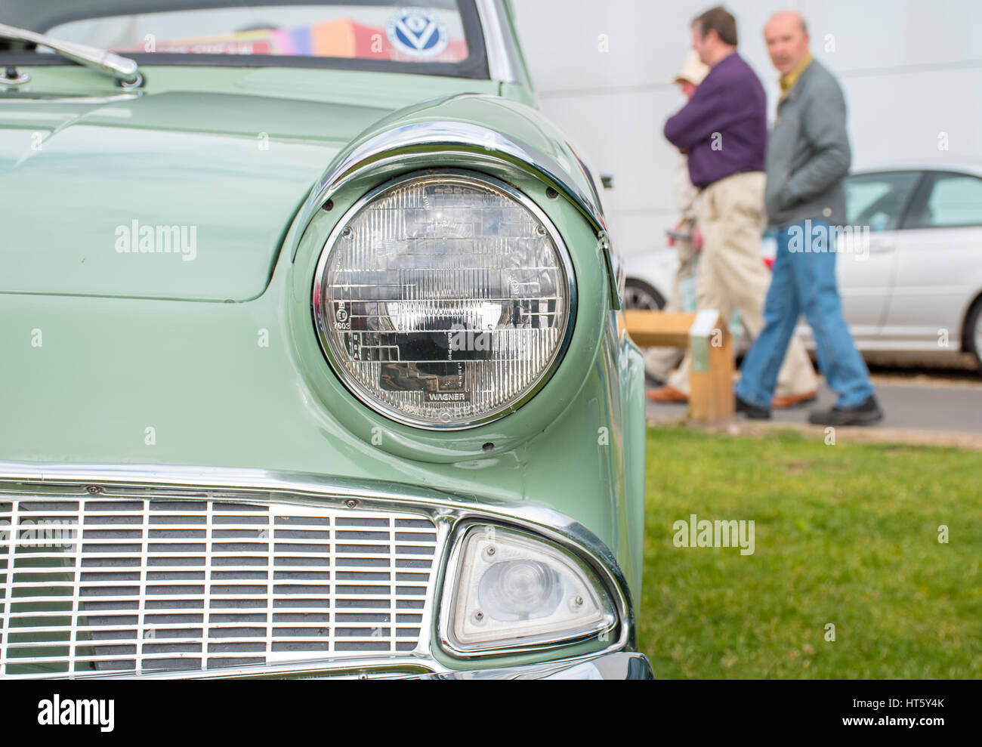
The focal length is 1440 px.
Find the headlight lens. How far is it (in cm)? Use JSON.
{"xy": [443, 300], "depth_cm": 97.2}
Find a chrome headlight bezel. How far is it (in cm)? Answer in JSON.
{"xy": [443, 179], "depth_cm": 97.1}
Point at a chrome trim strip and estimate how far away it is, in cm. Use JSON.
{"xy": [449, 154], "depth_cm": 96.2}
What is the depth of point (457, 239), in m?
0.97
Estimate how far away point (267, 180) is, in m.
1.03
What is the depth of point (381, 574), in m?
0.98
